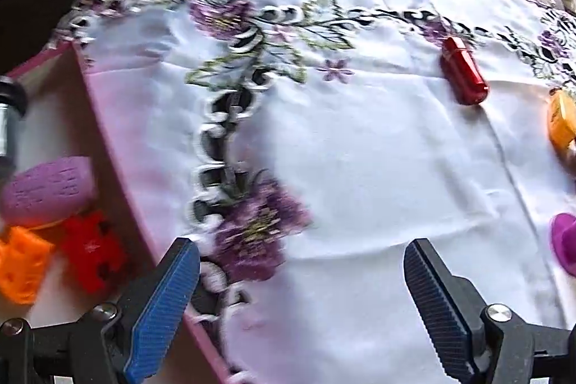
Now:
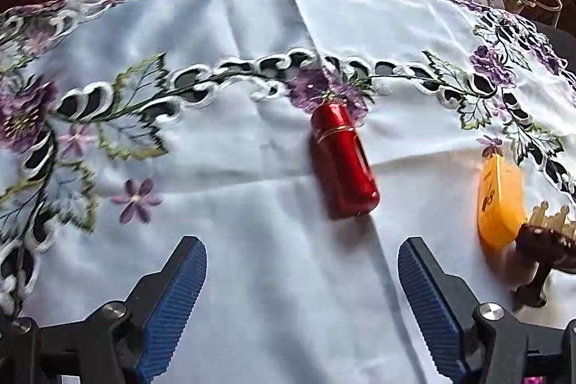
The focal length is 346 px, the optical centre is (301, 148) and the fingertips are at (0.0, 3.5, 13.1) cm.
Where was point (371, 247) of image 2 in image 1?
[485, 123]
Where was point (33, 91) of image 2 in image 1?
[229, 5]
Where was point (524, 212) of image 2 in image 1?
out of view
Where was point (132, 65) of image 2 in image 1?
[312, 0]
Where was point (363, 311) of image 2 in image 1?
[484, 158]
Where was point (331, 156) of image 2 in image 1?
[458, 65]
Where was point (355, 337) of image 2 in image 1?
[481, 173]
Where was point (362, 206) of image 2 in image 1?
[479, 95]
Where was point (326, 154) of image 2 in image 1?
[453, 66]
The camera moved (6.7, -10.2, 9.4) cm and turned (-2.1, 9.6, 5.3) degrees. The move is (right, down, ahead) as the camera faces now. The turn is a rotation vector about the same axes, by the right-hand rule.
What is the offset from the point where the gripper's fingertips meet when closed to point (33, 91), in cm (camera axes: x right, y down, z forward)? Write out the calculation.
In image 1: (229, 5)
Lens distortion: too large to triangulate
Depth ≈ 20.2 cm
Right of the camera ≈ -20.3 cm
Down from the camera ≈ -4.4 cm
From the fingertips = (right, down, depth) − fingertips = (-20.3, -4.4, 20.2) − (0.0, 3.5, 13.1) = (-20.3, -7.9, 7.1) cm
If I closed now, would that point be between the fingertips? no
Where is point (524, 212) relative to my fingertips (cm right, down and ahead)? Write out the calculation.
In image 1: out of view, so can't triangulate
Depth ≈ 20.2 cm
Right of the camera ≈ 15.5 cm
Down from the camera ≈ 4.4 cm
From the fingertips = (right, down, depth) − fingertips = (15.5, 4.4, 20.2) − (0.0, 3.5, 13.1) = (15.5, 0.9, 7.1) cm
If I closed now, would that point be between the fingertips? no
